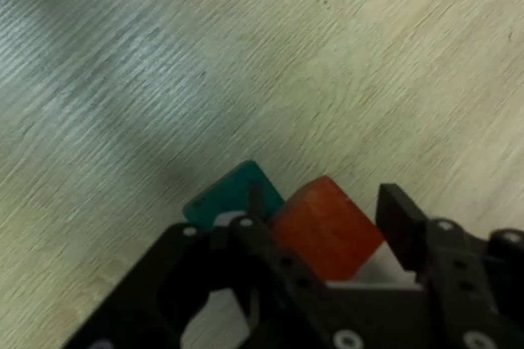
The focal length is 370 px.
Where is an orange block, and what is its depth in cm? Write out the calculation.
Location: (322, 227)
Opposite edges: (289, 198), (363, 263)
Apparent span = sqrt((363 - 289)^2 + (263 - 198)^2) = 98 px
True span: about 4.1 cm
Depth = focal length * true span / apparent span = 370 * 4.1 / 98 = 15.5 cm
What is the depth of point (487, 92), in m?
0.294
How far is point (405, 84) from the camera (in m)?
0.285
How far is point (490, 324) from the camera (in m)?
0.073
